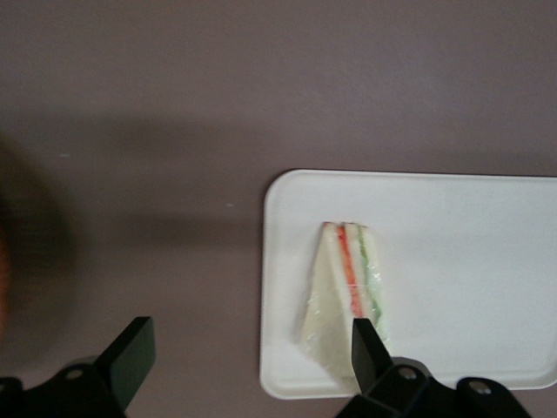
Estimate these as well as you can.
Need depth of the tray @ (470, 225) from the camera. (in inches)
13.8

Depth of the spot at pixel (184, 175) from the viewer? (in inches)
12.2

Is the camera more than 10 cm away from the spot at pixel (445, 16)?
Yes

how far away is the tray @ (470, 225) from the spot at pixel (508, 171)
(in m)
0.065

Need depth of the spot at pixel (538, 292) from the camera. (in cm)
38.3

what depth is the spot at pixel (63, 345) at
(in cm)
35.0

